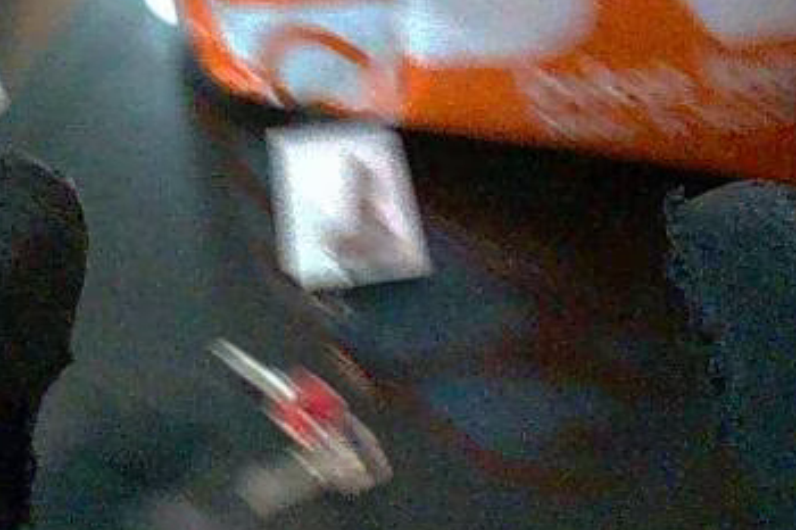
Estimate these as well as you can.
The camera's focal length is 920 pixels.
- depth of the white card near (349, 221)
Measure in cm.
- Approximately 36.8 cm.
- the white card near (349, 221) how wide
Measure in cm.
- Approximately 5.8 cm.
